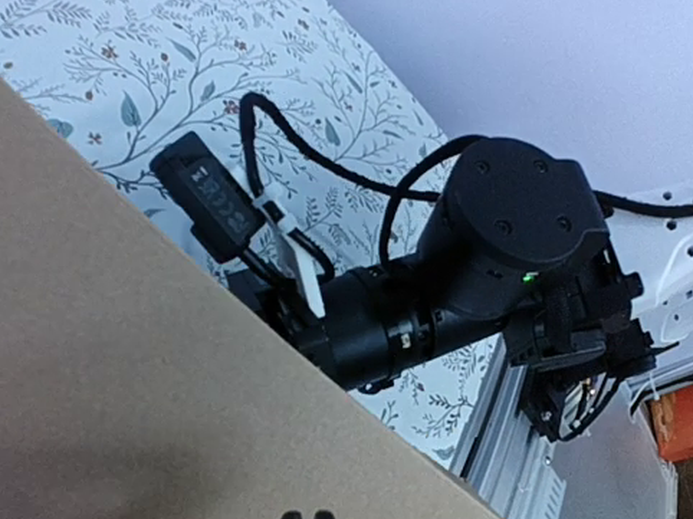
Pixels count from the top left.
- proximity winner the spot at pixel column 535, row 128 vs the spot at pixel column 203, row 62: the spot at pixel column 203, row 62
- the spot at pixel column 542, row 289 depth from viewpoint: 22.0 centimeters
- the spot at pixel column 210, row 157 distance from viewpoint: 18.5 centimeters
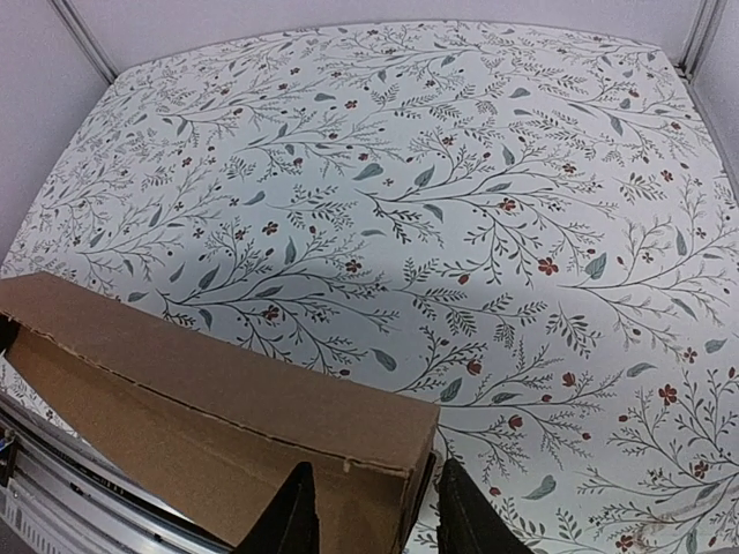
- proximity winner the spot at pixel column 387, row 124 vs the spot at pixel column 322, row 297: the spot at pixel column 322, row 297
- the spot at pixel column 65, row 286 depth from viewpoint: 18.5 centimeters
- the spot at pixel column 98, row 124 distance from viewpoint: 61.1 centimeters
